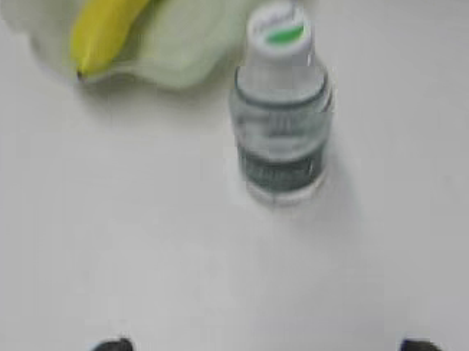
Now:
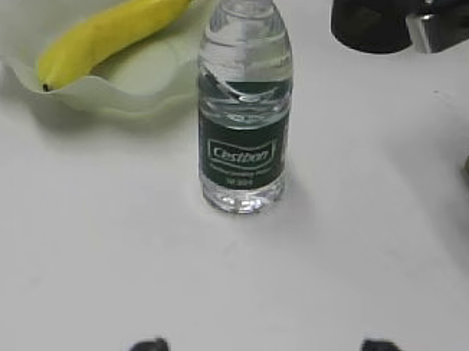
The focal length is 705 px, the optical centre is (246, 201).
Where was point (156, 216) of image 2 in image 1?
[198, 210]
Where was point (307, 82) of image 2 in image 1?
[364, 30]
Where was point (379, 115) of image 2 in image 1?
[438, 77]
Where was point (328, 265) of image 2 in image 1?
[364, 275]
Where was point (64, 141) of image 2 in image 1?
[106, 111]
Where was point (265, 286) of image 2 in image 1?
[301, 298]
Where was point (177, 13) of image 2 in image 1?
out of view
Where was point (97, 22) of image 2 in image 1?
out of view
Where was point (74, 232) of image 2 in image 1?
[120, 226]
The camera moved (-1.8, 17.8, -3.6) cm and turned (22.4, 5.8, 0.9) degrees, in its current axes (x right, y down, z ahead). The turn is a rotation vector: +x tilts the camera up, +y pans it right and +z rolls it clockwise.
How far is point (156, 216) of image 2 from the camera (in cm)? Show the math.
In image 1: (198, 210)
Lens distortion: small
Corrected for the turn = (198, 210) rotated by (-22.4, -5.8, -0.9) degrees = (120, 506)
Parallax in y = 506 − 216 = 290 px
Pixels from centre = 506 − 201 = 305 px
Depth = (focal length × move down − pixels from centre × move ahead) / parallax = (705 × 17.8 − 305 × (-3.6)) / 290 = (12549 − (-1098)) / 290 = 13647 / 290 = 47.1 cm
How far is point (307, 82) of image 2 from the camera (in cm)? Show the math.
In image 1: (364, 30)
Lens distortion: small
Corrected for the turn = (364, 30) rotated by (-22.4, -5.8, -0.9) degrees = (289, 309)
Parallax in y = 309 − 82 = 227 px
Pixels from centre = 309 − 201 = 108 px
Depth = (focal length × move down − pixels from centre × move ahead) / parallax = (705 × 17.8 − 108 × (-3.6)) / 227 = (12549 − (-388.8)) / 227 = 12937.8 / 227 = 57.0 cm
